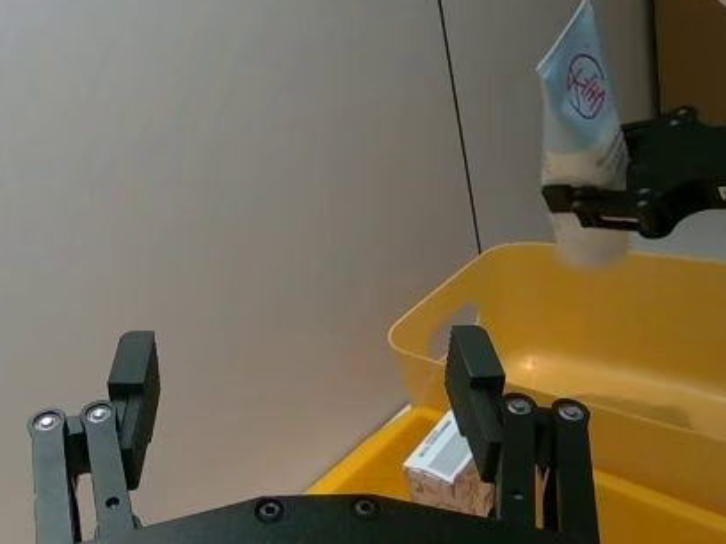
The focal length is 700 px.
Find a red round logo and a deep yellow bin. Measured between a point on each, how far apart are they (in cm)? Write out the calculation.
Red round logo: at (588, 91), depth ≈ 39.6 cm
Deep yellow bin: at (710, 367), depth ≈ 55.9 cm
Difference in the image plane ≈ 25.8 cm
Depth difference = 55.9 - 39.6 = 16.3 cm
Straight-line distance = sqrt(difference in the image plane^2 + depth difference^2) = sqrt(25.8^2 + 16.3^2) = 30.5 cm
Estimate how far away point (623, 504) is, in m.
0.412
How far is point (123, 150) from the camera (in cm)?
43.7
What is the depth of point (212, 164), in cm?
48.3
